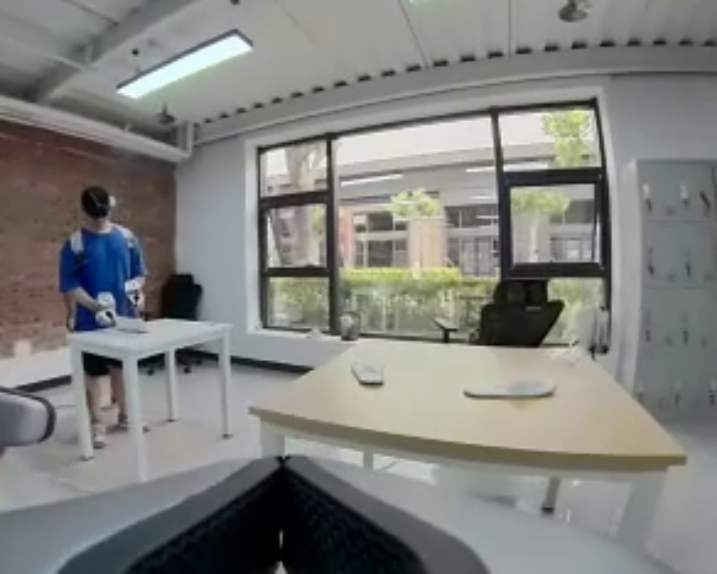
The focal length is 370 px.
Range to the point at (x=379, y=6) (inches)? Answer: about 83.2 in
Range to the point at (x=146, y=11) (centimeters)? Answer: about 171.4 cm
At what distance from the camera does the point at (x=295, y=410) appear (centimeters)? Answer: about 88.8 cm
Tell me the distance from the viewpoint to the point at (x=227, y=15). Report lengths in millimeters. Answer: about 2012 mm
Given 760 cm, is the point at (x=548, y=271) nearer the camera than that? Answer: yes
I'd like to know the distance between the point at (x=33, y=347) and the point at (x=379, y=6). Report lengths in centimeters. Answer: about 394.2 cm
